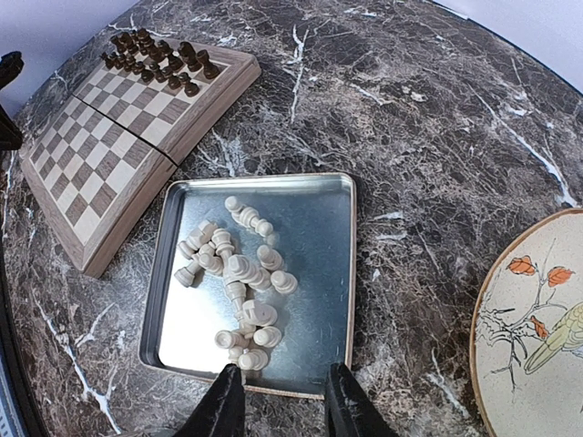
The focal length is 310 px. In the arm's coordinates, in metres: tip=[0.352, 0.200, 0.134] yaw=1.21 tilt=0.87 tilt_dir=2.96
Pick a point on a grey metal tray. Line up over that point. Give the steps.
Grey metal tray: pixel (311, 208)
Going straight down, the gripper lands at: (322, 360)
Gap right in the picture ≈ -0.005 m
Gap up in the picture ≈ 0.117 m
Picture right, in the arm's axes = (cos(yaw), sin(yaw)) = (cos(1.21), sin(1.21)) = (0.353, 0.936)
Picture up, in the arm's axes = (-sin(yaw), cos(yaw)) = (-0.936, 0.353)
Move = gap right × picture right + gap up × picture up = -0.005 × (0.353, 0.936) + 0.117 × (-0.936, 0.353) = (-0.111, 0.037) m
New position = tip + move = (0.352, 0.200) + (-0.111, 0.037) = (0.241, 0.237) m
Distance to move = √((-0.111)² + 0.037²) = 0.117 m
Lined up already (within 0.02 m)? 0.117 ≥ 0.02, so no
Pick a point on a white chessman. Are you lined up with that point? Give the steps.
White chessman: pixel (284, 281)
Going straight down, the gripper lands at: (322, 360)
Gap right in the picture ≈ -0.022 m
Gap up in the picture ≈ 0.055 m
Picture right, in the arm's axes = (cos(yaw), sin(yaw)) = (cos(1.21), sin(1.21)) = (0.353, 0.936)
Picture up, in the arm's axes = (-sin(yaw), cos(yaw)) = (-0.936, 0.353)
Move = gap right × picture right + gap up × picture up = -0.022 × (0.353, 0.936) + 0.055 × (-0.936, 0.353) = (-0.059, -0.001) m
New position = tip + move = (0.352, 0.200) + (-0.059, -0.001) = (0.293, 0.199) m
Distance to move = √((-0.059)² + (-0.001)²) = 0.059 m
Lined up (within 0.02 m)? 0.059 ≥ 0.02, so no
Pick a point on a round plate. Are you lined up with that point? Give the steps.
Round plate: pixel (526, 323)
Going straight down, the gripper lands at: (322, 360)
Gap right in the picture ≈ 0.152 m
Gap up in the picture ≈ 0.007 m
Picture right, in the arm's axes = (cos(yaw), sin(yaw)) = (cos(1.21), sin(1.21)) = (0.353, 0.936)
Picture up, in the arm's axes = (-sin(yaw), cos(yaw)) = (-0.936, 0.353)
Move = gap right × picture right + gap up × picture up = 0.152 × (0.353, 0.936) + 0.007 × (-0.936, 0.353) = (0.047, 0.145) m
New position = tip + move = (0.352, 0.200) + (0.047, 0.145) = (0.399, 0.345) m
Distance to move = √(0.047² + 0.145²) = 0.152 m
Lined up (within 0.02 m)? 0.152 ≥ 0.02, so no
